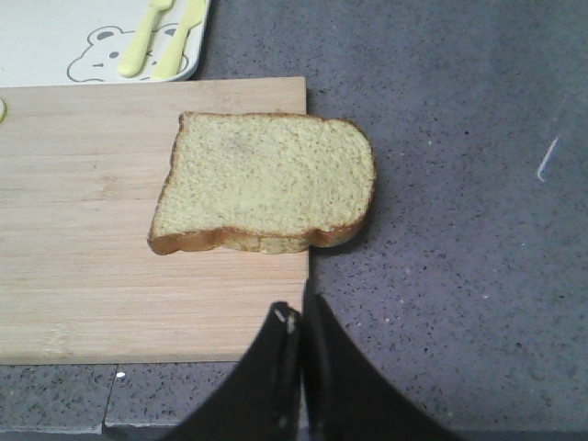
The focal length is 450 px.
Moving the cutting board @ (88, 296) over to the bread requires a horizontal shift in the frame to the right.
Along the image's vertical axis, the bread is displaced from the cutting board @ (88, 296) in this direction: up.
